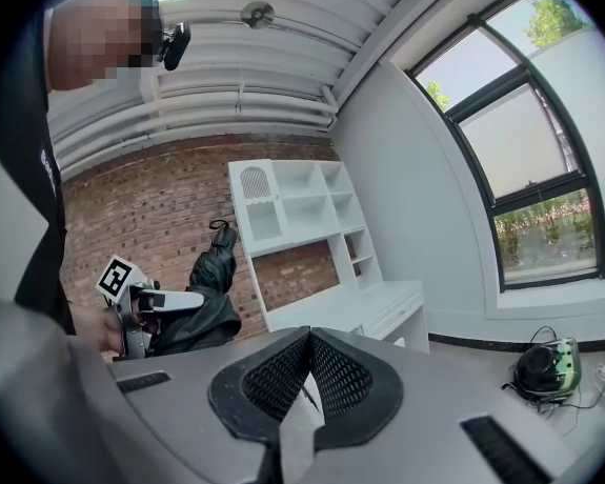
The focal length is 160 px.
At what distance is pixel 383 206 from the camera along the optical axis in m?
1.371

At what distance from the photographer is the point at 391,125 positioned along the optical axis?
1093 millimetres

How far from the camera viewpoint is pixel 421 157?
961 mm

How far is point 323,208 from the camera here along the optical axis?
1280 millimetres

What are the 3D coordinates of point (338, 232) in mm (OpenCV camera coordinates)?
(270, -77, 1182)

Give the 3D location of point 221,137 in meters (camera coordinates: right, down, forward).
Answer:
(-0.800, -1.025, 1.328)

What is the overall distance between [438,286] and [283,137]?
6.806 ft

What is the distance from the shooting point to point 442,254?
95.7 centimetres

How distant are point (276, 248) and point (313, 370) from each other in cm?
97.4

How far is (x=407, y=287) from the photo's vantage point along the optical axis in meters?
0.908

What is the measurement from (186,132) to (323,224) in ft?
5.002

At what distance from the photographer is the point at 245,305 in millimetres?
1090

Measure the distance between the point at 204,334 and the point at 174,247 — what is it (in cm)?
113.7

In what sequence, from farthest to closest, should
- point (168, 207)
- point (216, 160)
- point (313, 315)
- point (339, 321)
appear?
point (216, 160), point (168, 207), point (313, 315), point (339, 321)

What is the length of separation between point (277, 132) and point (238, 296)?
1672 mm

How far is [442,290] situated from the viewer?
3.196 ft

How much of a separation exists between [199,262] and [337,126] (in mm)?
2075

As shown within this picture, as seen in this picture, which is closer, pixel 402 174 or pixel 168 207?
pixel 168 207

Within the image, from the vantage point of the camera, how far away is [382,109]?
43.78 inches

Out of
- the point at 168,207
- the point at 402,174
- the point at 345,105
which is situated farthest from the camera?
the point at 345,105

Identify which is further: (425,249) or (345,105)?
(345,105)

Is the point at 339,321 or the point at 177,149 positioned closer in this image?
the point at 339,321

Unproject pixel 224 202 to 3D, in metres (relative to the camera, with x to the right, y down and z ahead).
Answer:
(-0.627, -0.319, 1.205)
